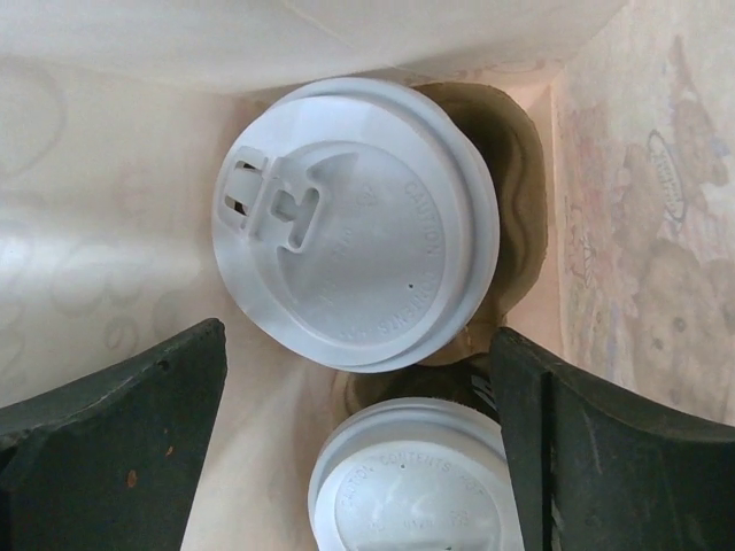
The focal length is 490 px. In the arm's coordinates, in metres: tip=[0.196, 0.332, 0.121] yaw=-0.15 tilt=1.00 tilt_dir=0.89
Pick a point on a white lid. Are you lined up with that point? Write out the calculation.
White lid: at (376, 471)
Spot straight below the gripper: (356, 332)
Offset right in the picture ≈ -0.007 m, ignoring height (the point only appears right of the landing spot because of the viewpoint)
Offset up in the picture ≈ -0.035 m
Picture right, in the arm's axes = (cos(yaw), sin(yaw)) = (cos(-0.15), sin(-0.15)) = (0.989, -0.149)
Picture up, in the arm's axes = (-sin(yaw), cos(yaw)) = (0.149, 0.989)
Move = offset right * picture right + offset up * picture up = -0.007 * (0.989, -0.149) + (-0.035) * (0.149, 0.989) = (-0.012, -0.034) m
Goal = tip + move = (0.196, 0.332) + (-0.012, -0.034) = (0.184, 0.298) m
Length of the move = sqrt((-0.012)^2 + (-0.034)^2) = 0.036 m
Lined up (within 0.02 m)? 0.036 >= 0.02, so no
